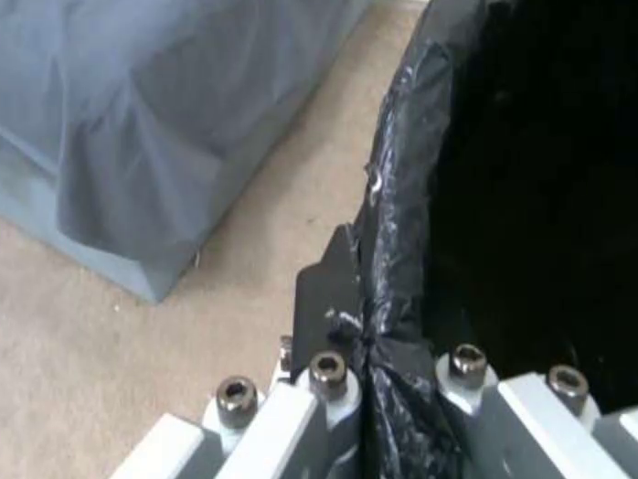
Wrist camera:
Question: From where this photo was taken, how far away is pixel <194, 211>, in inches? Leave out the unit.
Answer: 20.1

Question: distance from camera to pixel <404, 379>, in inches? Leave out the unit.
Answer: 3.8

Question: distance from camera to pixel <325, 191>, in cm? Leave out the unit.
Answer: 72.5

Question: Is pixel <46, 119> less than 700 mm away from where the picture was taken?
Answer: Yes.

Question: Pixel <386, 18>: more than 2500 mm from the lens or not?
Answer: No.

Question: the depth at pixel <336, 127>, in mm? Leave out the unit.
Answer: 816

